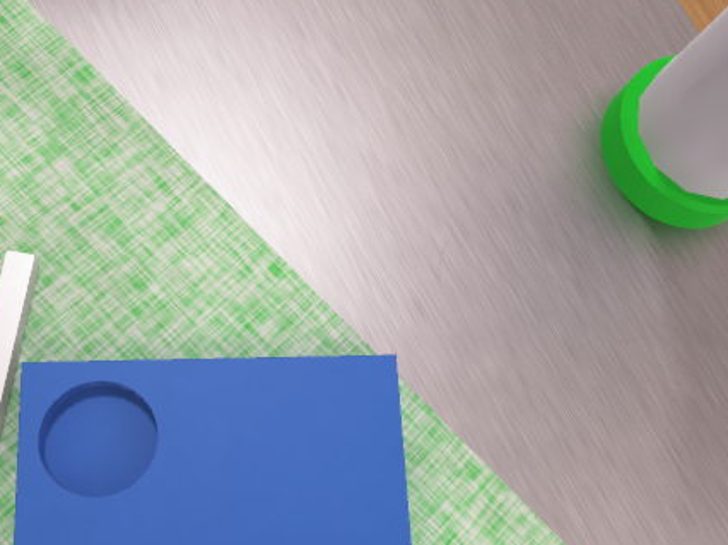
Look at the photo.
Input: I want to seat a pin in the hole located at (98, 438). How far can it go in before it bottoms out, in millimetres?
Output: 11
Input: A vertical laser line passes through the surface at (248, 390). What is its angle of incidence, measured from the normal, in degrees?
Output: 0
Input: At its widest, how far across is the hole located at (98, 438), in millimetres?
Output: 47
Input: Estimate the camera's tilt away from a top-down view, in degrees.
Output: 23
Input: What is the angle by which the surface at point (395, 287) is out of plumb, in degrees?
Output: 90
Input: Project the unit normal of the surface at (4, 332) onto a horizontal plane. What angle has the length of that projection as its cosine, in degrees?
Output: 90
